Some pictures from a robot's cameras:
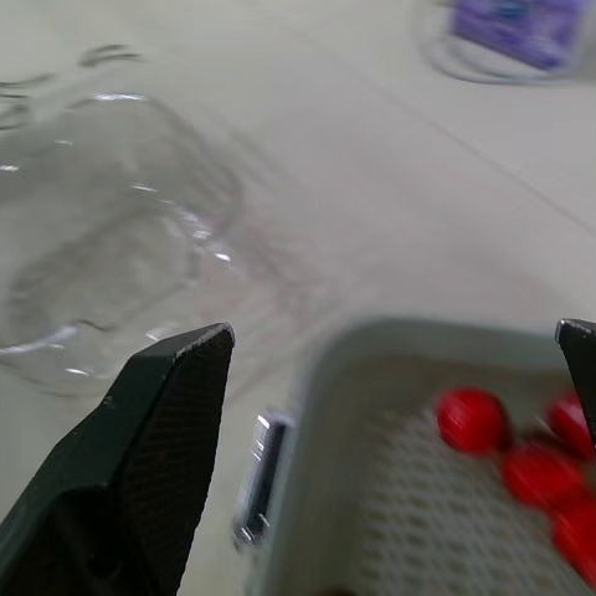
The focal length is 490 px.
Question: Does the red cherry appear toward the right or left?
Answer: Right

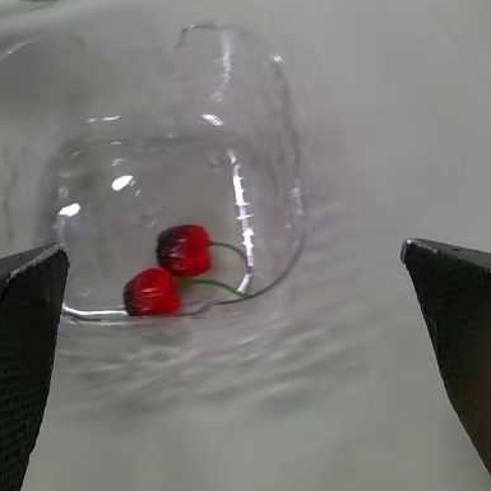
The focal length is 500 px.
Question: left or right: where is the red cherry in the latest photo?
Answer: Left

